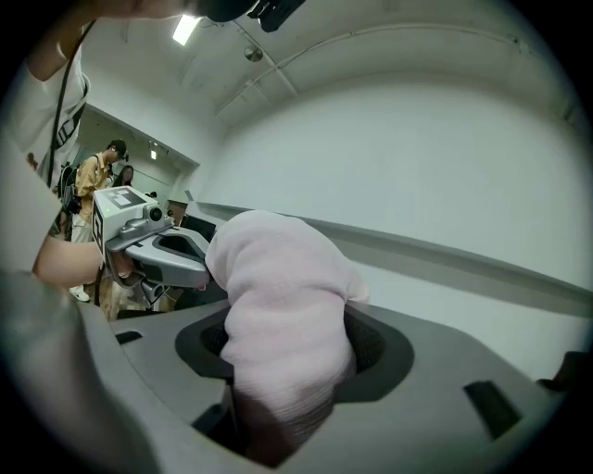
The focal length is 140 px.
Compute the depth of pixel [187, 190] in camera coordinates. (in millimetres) 2040
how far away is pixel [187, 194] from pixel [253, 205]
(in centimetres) 204.8
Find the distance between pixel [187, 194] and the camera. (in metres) 2.201
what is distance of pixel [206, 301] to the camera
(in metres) 0.865
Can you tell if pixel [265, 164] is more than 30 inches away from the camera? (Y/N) Y.
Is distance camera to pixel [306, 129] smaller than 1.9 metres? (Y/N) Y.
